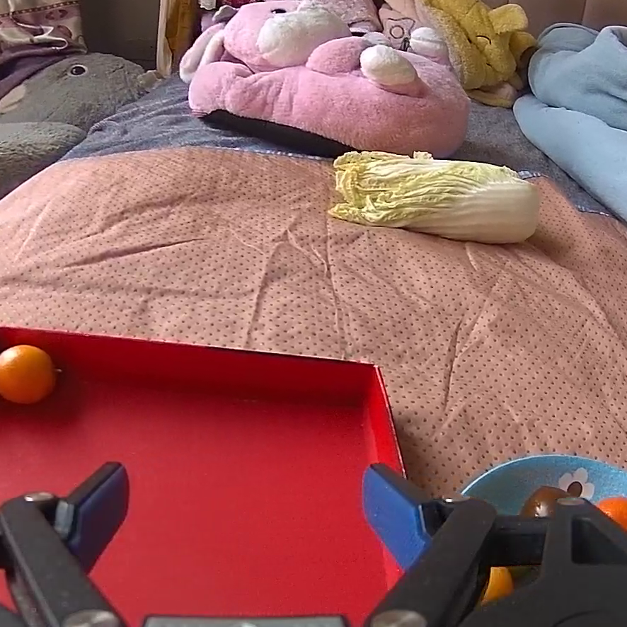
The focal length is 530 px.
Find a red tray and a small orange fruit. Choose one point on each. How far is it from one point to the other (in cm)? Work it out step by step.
Red tray: at (168, 420), depth ≈ 28.5 cm
Small orange fruit: at (24, 374), depth ≈ 26.9 cm
Difference across the image ≈ 8.2 cm
Depth difference = 28.5 - 26.9 = 1.6 cm
Straight-line distance = sqrt(difference across the image^2 + depth difference^2) = sqrt(8.2^2 + 1.6^2) = 8.4 cm
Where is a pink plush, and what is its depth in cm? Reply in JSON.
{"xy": [330, 80], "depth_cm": 54.6}
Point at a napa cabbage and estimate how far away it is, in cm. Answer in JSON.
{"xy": [436, 200], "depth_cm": 45.2}
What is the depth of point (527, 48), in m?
1.00
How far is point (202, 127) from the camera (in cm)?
64.7
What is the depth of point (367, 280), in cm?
40.8
